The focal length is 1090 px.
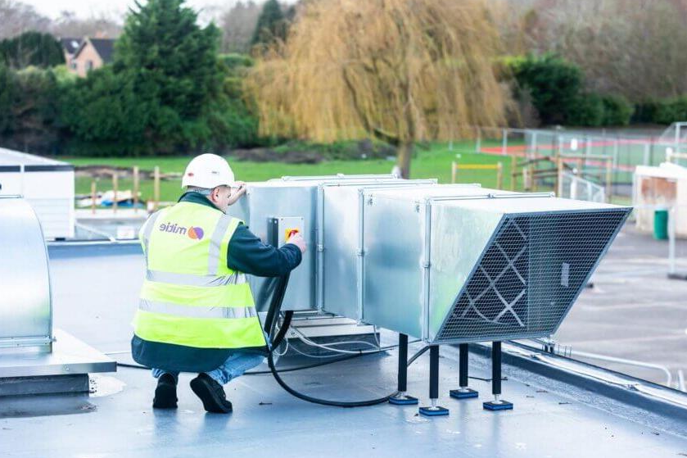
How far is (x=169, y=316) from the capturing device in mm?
6060

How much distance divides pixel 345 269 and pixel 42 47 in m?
64.8

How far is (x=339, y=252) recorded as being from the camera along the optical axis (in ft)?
22.3

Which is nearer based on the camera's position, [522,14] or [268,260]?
[268,260]

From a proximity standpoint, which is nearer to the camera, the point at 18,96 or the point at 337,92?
the point at 337,92

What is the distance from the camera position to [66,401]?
6.43 m

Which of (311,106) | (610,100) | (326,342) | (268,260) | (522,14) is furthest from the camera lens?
(610,100)

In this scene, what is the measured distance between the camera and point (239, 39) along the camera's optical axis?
257 feet

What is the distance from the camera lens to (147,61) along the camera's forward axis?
64.3 m

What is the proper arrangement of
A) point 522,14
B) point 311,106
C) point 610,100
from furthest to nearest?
point 610,100 → point 311,106 → point 522,14

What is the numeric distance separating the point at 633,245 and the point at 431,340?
28547 mm

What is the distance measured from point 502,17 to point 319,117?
328 inches

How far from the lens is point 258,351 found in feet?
20.5

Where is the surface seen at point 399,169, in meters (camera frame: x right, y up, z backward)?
(2.35, 2.53, -46.09)

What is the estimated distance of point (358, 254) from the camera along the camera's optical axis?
6.52 metres

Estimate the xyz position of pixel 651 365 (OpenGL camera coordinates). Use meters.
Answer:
(2.27, -1.01, -8.04)

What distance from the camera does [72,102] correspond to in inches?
2466

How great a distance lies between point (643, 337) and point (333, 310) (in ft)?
46.3

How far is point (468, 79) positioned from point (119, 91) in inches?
1085

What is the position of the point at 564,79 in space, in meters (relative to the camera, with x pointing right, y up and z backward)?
(12.26, 8.31, -60.45)

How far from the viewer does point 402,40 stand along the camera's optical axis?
45.0 meters

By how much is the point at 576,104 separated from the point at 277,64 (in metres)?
23.4

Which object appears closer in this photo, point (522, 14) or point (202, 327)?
point (202, 327)
